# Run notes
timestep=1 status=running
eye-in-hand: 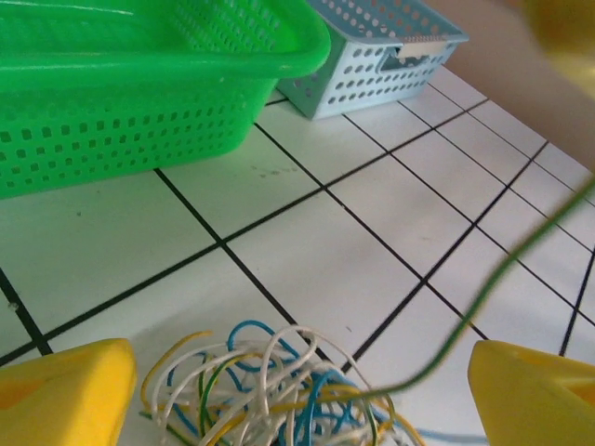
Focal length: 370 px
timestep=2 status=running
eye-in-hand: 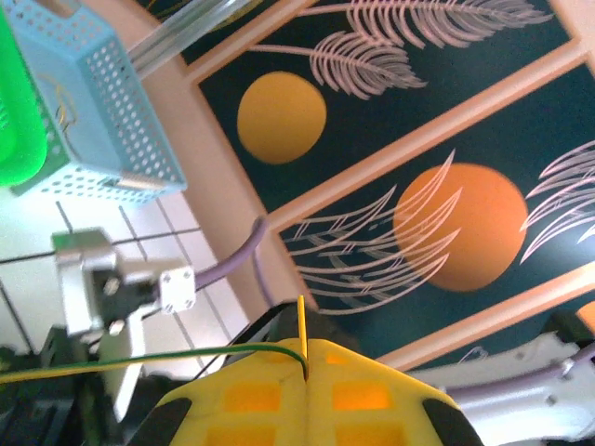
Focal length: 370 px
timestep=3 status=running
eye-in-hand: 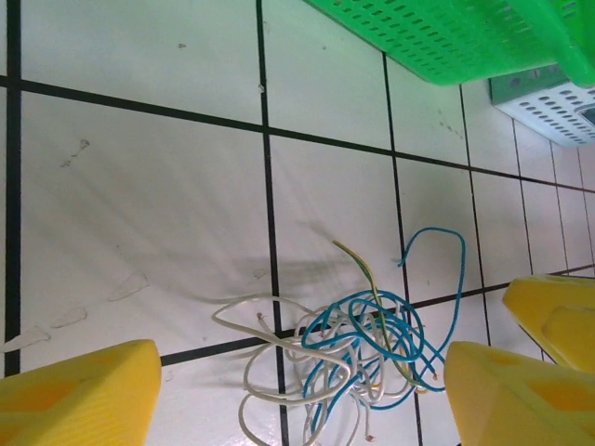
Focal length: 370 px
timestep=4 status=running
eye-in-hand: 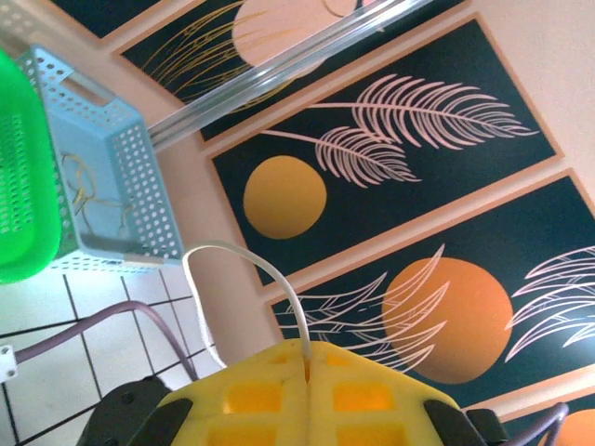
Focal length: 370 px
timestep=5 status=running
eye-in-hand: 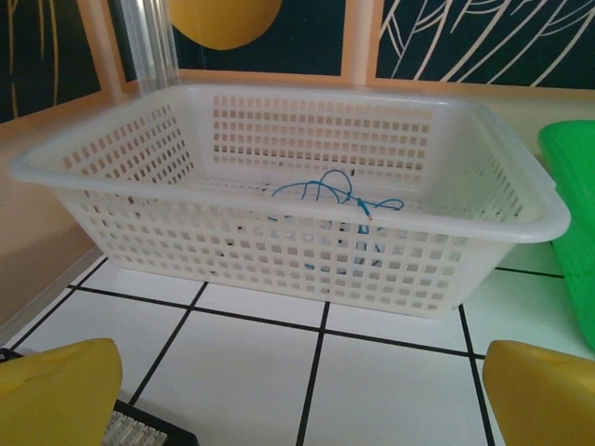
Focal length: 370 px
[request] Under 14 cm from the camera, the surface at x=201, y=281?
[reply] Nope
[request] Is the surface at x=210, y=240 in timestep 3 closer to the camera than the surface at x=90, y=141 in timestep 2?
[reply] Yep
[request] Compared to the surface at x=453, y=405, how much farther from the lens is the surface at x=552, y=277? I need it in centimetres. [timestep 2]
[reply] ~57.6 cm
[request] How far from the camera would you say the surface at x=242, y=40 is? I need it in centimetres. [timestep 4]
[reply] ~68.7 cm
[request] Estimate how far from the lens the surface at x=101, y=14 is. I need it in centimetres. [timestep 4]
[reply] ~52.4 cm
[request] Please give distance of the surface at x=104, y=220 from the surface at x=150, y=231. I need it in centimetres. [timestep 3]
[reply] ~1.7 cm
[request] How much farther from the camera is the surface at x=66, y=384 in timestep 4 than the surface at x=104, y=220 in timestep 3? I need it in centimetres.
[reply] 25.9 cm
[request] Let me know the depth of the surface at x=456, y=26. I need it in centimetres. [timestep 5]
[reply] ~39.8 cm
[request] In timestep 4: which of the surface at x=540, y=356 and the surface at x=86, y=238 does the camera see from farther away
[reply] The surface at x=540, y=356
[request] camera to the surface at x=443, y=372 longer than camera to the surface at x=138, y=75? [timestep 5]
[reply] Nope
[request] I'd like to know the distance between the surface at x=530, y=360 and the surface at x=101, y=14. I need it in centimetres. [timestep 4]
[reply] ~88.7 cm
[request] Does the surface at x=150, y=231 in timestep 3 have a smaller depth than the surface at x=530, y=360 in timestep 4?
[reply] Yep
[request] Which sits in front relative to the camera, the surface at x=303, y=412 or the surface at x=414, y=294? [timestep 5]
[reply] The surface at x=303, y=412
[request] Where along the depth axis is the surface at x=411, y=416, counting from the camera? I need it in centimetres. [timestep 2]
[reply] ~5.9 cm
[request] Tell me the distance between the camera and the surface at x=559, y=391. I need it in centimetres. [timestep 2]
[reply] ~25.9 cm
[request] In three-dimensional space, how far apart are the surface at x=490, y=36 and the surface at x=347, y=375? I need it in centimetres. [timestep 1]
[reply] ~58.2 cm
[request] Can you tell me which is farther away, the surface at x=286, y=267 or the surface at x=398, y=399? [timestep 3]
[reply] The surface at x=398, y=399
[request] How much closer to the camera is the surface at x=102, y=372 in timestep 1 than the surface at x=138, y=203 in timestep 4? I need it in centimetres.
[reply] 52.9 cm
